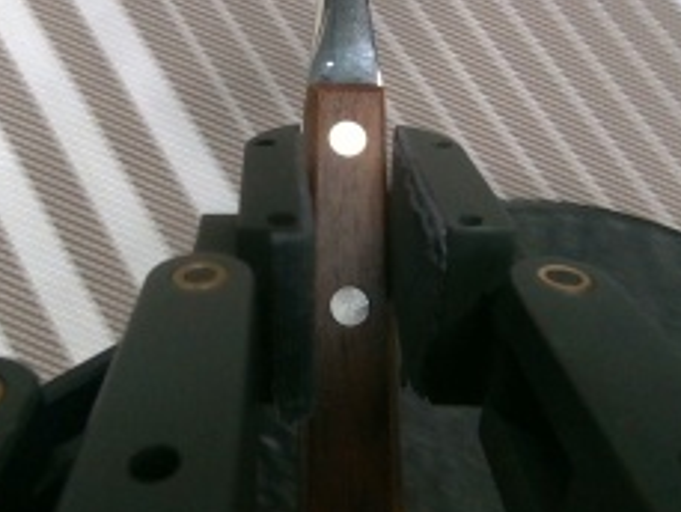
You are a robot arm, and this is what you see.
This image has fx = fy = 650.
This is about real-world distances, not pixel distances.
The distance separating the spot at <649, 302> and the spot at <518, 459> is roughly 99 mm.
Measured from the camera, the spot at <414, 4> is 190 mm away.
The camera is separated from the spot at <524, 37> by 193 mm.
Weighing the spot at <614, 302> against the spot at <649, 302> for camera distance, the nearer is the spot at <614, 302>.
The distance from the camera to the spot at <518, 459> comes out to 77 mm.
